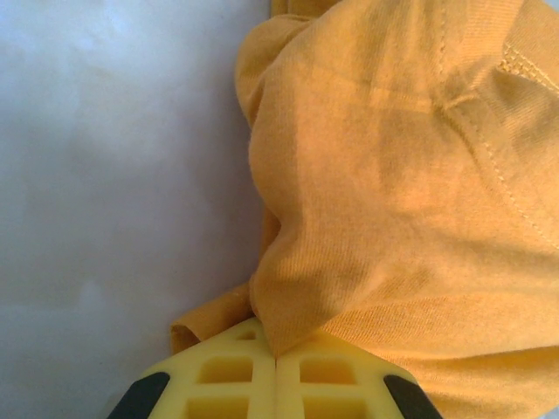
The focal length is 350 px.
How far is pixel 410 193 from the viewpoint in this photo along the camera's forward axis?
0.077m

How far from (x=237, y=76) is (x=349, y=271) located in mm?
54

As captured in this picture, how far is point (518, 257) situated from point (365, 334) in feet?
0.154

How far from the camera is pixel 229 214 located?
96mm

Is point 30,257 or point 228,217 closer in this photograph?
point 30,257

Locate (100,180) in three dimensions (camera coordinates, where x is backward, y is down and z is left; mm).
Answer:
(-77, -7, 39)

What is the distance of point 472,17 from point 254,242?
8.1cm

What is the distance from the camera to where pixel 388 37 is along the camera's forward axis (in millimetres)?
75

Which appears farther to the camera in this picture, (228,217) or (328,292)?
(228,217)

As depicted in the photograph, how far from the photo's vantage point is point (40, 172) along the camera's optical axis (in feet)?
0.230

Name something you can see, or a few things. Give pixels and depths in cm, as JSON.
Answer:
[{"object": "t-shirt", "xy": [384, 201], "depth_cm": 7.5}]

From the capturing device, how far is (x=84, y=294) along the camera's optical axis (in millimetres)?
76

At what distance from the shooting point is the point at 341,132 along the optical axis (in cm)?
7.4

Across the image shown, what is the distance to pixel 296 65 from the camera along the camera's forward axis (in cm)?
7.0

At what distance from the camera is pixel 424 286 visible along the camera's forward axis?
0.079 m

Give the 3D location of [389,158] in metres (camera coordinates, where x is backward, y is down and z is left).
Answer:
(-0.076, -0.012, -0.026)
